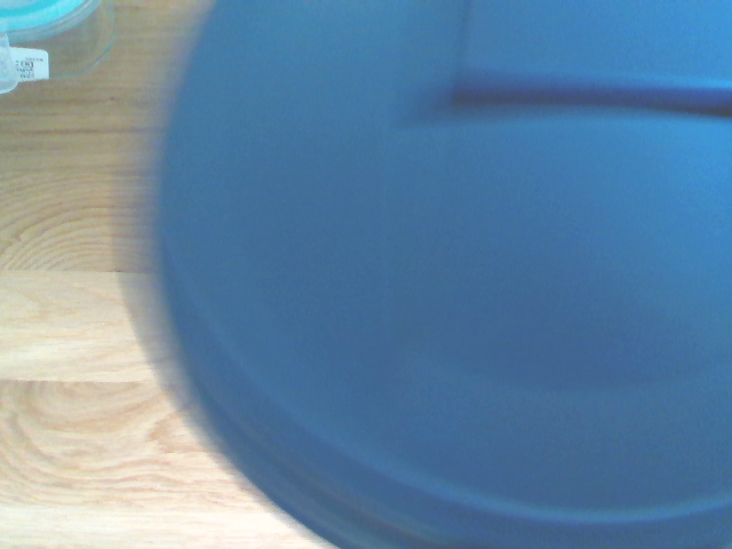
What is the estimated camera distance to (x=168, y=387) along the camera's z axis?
0.330 metres

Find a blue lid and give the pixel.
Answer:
(459, 285)

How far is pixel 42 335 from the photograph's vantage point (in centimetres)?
33.9
